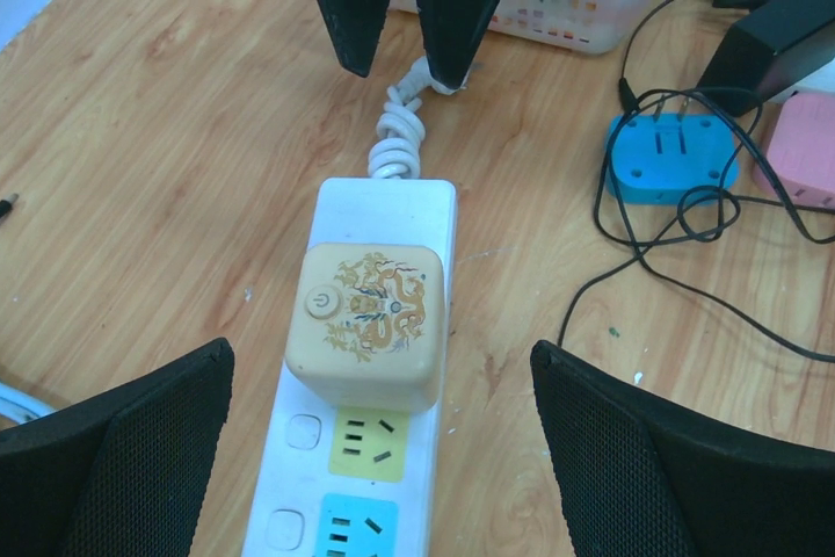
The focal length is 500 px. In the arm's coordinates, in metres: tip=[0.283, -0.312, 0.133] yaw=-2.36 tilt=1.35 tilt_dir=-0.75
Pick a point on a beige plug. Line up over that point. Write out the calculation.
Beige plug: at (363, 354)
Going straight down, the gripper lands at: (396, 379)
Error right in the picture ~ -0.011 m
Error up in the picture ~ 0.008 m
Picture right, in the arm's axes = (cos(yaw), sin(yaw)) = (cos(-2.36), sin(-2.36)) = (-0.710, -0.704)
Picture up, in the arm's axes = (-sin(yaw), cos(yaw)) = (0.704, -0.710)
Move = error right * picture right + error up * picture up = -0.011 * (-0.710, -0.704) + 0.008 * (0.704, -0.710) = (0.013, 0.002) m
Goal = tip + move = (0.283, -0.312) + (0.013, 0.002) = (0.296, -0.310) m
Length of the move = sqrt(0.013**2 + 0.002**2) = 0.013 m
Already lined up (within 0.02 m)? 0.013 < 0.02, so yes
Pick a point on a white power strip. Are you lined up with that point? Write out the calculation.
White power strip: at (312, 501)
Going straight down, the gripper lands at: (396, 379)
Error right in the picture ~ -0.046 m
Error up in the picture ~ -0.038 m
Picture right, in the arm's axes = (cos(yaw), sin(yaw)) = (cos(-2.36), sin(-2.36)) = (-0.710, -0.704)
Picture up, in the arm's axes = (-sin(yaw), cos(yaw)) = (0.704, -0.710)
Move = error right * picture right + error up * picture up = -0.046 * (-0.710, -0.704) + (-0.038) * (0.704, -0.710) = (0.006, 0.059) m
Goal = tip + move = (0.283, -0.312) + (0.006, 0.059) = (0.289, -0.253) m
Length of the move = sqrt(0.006**2 + 0.059**2) = 0.059 m
Lined up (within 0.02 m)? 0.059 >= 0.02, so no
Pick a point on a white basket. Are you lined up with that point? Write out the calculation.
White basket: at (586, 26)
Going straight down, the gripper lands at: (396, 379)
Error right in the picture ~ 0.112 m
Error up in the picture ~ 0.239 m
Picture right, in the arm's axes = (cos(yaw), sin(yaw)) = (cos(-2.36), sin(-2.36)) = (-0.710, -0.704)
Picture up, in the arm's axes = (-sin(yaw), cos(yaw)) = (0.704, -0.710)
Move = error right * picture right + error up * picture up = 0.112 * (-0.710, -0.704) + 0.239 * (0.704, -0.710) = (0.089, -0.249) m
Goal = tip + move = (0.283, -0.312) + (0.089, -0.249) = (0.372, -0.561) m
Length of the move = sqrt(0.089**2 + (-0.249)**2) = 0.264 m
Lined up (within 0.02 m)? 0.264 >= 0.02, so no
